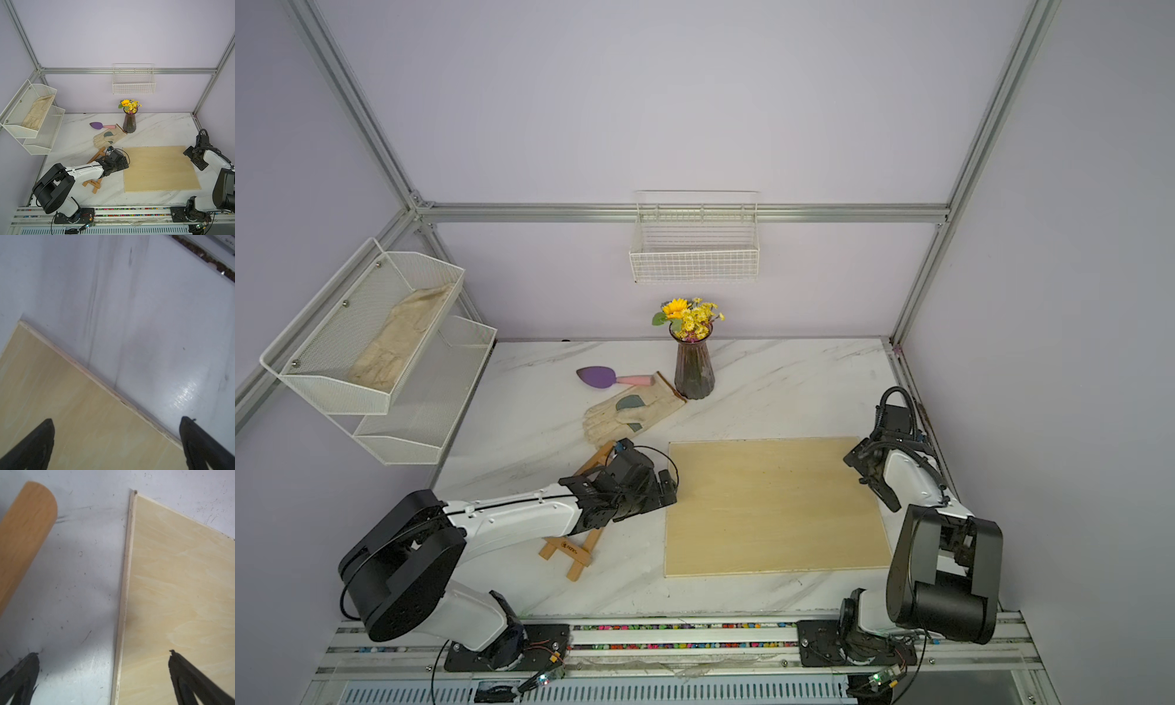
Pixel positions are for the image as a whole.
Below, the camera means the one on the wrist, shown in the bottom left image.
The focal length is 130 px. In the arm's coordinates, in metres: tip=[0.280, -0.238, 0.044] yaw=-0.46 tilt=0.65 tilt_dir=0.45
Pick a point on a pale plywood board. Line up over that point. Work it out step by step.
Pale plywood board: pixel (206, 602)
Going straight down, the gripper lands at: (95, 647)
Error right in the image: about 0.155 m
Error up in the image: about 0.031 m
Image right, in the arm's axes = (cos(yaw), sin(yaw)) = (cos(-0.46), sin(-0.46)) = (0.896, -0.444)
Image up, in the arm's axes = (-sin(yaw), cos(yaw)) = (0.444, 0.896)
Move = error right * image right + error up * image up = 0.155 * (0.896, -0.444) + 0.031 * (0.444, 0.896) = (0.153, -0.041) m
New position = tip + move = (0.280, -0.238) + (0.153, -0.041) = (0.433, -0.279) m
Distance to move = sqrt(0.153^2 + (-0.041)^2) = 0.158 m
Lined up before the move (within 0.02 m)? 0.158 >= 0.02, so no
